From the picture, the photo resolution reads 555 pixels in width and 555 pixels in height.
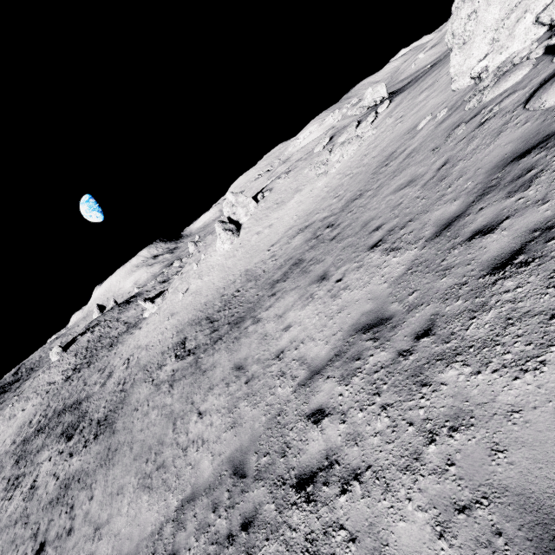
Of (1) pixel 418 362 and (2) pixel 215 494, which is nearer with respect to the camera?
(1) pixel 418 362

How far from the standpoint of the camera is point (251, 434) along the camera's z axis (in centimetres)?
651

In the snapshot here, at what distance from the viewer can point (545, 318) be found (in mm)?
2795

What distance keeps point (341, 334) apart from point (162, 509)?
6.54 metres

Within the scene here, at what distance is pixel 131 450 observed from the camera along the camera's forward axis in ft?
38.8

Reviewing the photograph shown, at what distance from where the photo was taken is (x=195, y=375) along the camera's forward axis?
13.0 meters

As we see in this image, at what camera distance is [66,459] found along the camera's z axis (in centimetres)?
1739

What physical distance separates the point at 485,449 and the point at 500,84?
31.6ft

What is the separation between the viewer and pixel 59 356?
170ft

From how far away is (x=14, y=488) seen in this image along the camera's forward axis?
1998cm

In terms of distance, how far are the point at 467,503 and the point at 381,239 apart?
6224 mm

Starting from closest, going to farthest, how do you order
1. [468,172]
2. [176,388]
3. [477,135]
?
[468,172], [477,135], [176,388]

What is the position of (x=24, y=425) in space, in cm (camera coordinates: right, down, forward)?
(-3245, 1898, 3562)

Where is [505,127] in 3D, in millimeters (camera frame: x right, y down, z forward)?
(5121, -3384, 6242)

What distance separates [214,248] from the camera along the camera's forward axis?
29.8m

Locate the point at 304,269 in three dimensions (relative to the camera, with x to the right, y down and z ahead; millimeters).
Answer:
(1182, -356, 12008)

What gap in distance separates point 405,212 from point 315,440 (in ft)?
20.3

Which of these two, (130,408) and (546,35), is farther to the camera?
(130,408)

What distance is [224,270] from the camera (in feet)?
83.3

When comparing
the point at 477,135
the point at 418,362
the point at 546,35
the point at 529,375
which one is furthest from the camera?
the point at 546,35

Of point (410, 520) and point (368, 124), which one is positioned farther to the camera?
point (368, 124)

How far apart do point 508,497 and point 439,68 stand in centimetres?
2070

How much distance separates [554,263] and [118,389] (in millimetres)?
25274
